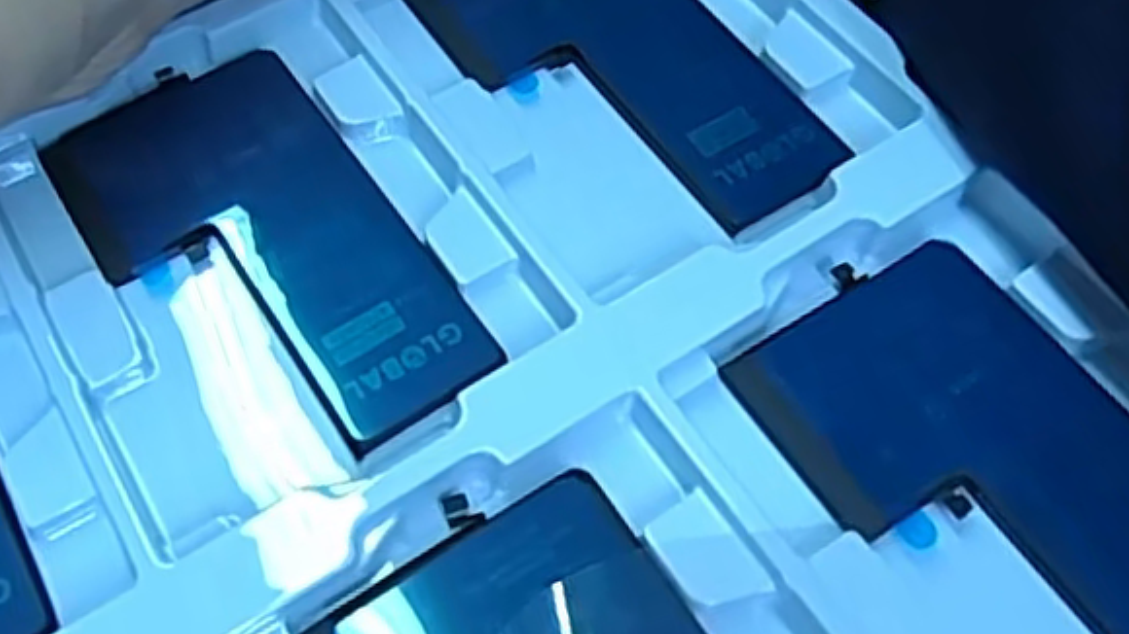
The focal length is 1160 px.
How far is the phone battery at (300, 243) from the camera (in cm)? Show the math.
Edge pixels: (137, 97), (401, 432)
True size: about 10.0 cm
Apparent size = sqrt((401 - 137)^2 + (432 - 97)^2) = 427 px
Distance from the camera = focal length * true size / apparent size = 1160 * 10.0 / 427 = 27.2 cm
